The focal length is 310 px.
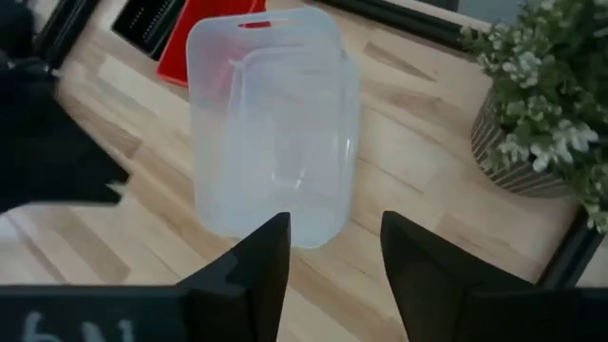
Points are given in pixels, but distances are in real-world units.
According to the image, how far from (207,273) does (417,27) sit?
425 mm

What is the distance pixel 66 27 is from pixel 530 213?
87.4 centimetres

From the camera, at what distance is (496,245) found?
0.330 m

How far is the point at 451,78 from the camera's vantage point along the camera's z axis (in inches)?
14.95

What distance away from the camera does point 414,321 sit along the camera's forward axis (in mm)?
80

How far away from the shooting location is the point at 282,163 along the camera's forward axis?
425 mm

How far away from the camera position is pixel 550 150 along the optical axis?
0.177 m

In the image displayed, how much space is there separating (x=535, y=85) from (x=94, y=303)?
226mm

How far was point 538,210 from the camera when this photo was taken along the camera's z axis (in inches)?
12.76

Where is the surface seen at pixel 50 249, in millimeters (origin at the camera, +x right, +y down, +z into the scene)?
(-451, 135, 534)

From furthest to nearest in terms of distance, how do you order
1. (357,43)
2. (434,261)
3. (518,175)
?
(357,43)
(518,175)
(434,261)

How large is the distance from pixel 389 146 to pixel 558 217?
19.0 centimetres

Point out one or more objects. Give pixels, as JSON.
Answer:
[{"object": "ribbed pot", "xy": [513, 171]}]

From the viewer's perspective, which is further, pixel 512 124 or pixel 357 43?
pixel 357 43

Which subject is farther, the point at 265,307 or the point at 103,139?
the point at 103,139

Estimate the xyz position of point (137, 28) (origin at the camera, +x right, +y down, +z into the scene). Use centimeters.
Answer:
(-30.8, -26.2, 55.0)

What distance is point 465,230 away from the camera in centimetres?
34.3

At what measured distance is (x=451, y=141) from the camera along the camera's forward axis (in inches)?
14.38
